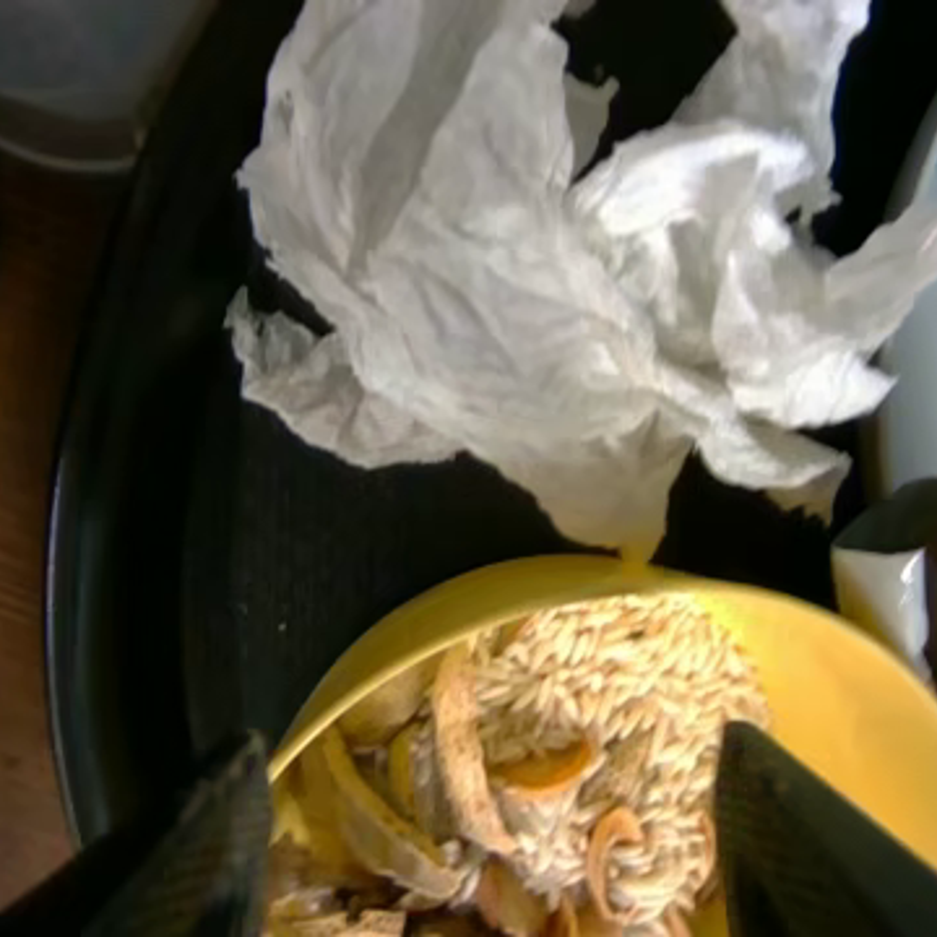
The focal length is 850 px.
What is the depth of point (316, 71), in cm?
9.8
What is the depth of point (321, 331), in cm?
13.9
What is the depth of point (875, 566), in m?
0.12
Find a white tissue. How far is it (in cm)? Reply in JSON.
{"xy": [605, 324], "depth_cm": 10.1}
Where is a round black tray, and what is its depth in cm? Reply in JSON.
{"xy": [232, 550], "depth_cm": 14.6}
